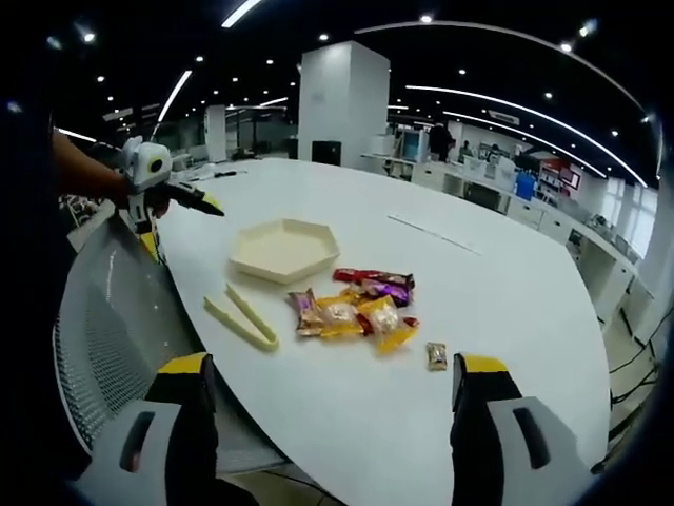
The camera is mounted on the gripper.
> Is the distance from the camera to pixel (348, 424) greater than the distance to pixel (372, 168)? Yes or no?
No.
> Is the distance from the camera to pixel (413, 337) greater than the distance to pixel (385, 93)? Yes or no?
No.
> Is the distance from the camera to pixel (263, 296) greater than the distance to pixel (277, 114)? Yes or no?
No.
> How far away does pixel (179, 163) sit from the point where this was shot? Round it.
4.1 m.
> Give the 3D distance separating pixel (179, 163) and pixel (348, 424). Round it.
6.0 m.
